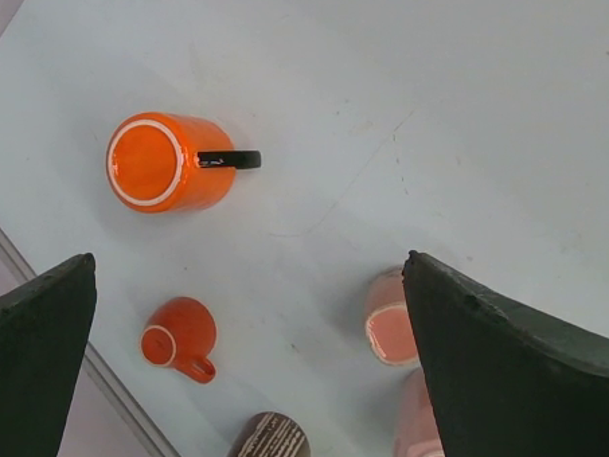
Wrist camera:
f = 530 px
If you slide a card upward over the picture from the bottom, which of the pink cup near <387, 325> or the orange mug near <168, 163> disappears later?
The orange mug
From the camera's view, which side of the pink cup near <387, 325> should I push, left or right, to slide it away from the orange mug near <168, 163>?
Left
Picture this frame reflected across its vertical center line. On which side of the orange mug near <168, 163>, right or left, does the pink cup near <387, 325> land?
Left
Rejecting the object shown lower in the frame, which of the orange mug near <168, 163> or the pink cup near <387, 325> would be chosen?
The orange mug
